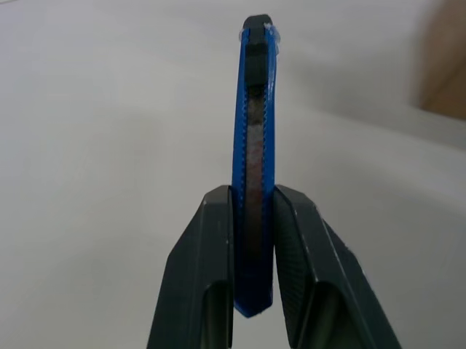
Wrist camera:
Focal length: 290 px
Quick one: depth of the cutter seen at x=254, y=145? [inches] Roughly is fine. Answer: Roughly 4 inches.
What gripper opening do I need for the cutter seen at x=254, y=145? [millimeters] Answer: About 14 millimeters.
